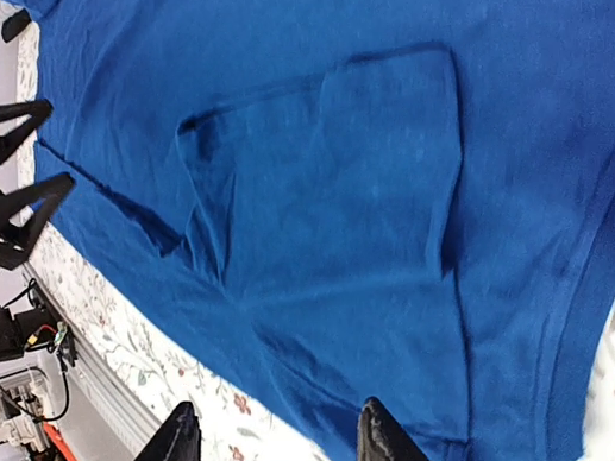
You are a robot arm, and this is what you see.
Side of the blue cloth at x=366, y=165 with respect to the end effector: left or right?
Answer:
right
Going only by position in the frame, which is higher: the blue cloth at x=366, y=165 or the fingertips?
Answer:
the blue cloth at x=366, y=165
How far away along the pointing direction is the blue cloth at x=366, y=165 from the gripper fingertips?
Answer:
10.7 centimeters
